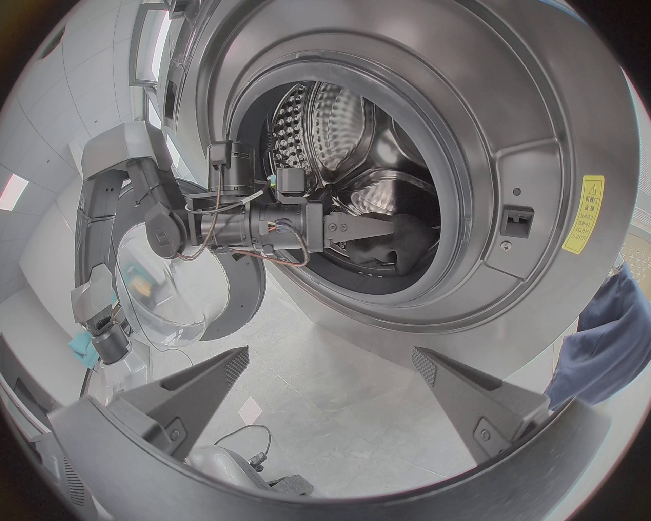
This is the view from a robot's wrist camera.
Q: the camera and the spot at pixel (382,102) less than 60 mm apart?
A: No
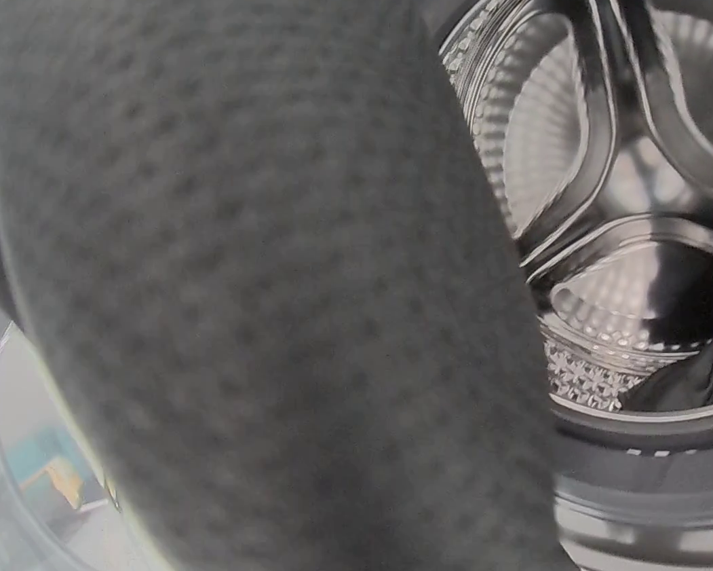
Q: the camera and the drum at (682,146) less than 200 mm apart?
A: No
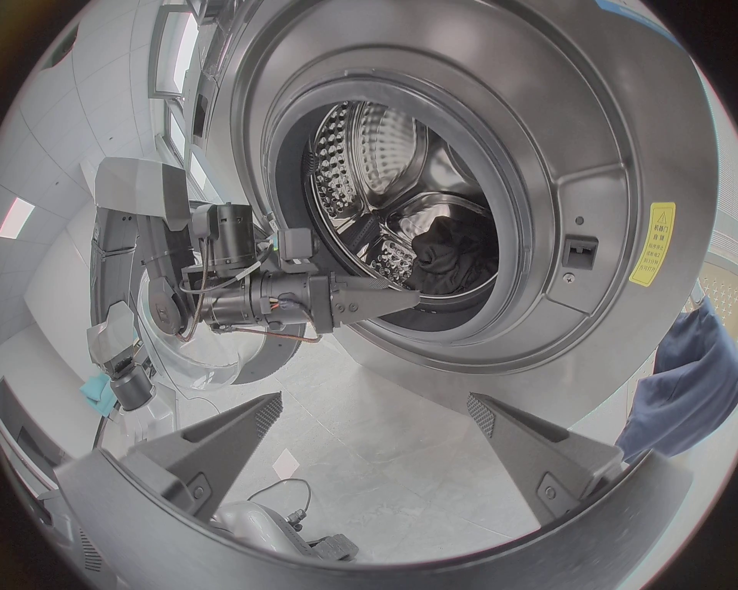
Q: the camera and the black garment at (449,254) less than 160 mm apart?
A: No
